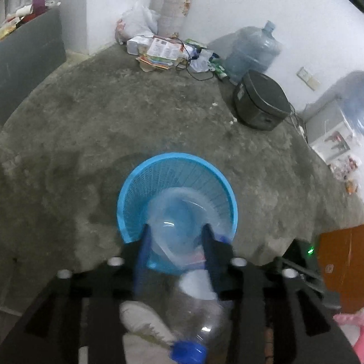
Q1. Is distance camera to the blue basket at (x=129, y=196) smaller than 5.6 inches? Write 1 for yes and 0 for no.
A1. 0

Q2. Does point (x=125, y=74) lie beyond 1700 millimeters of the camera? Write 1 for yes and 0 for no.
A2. 0

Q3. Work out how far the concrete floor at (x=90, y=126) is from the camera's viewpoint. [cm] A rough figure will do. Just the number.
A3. 57

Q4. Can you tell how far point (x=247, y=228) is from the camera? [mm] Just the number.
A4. 604

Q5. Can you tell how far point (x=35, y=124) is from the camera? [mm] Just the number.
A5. 504

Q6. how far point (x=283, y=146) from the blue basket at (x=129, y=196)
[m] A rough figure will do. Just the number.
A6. 0.86

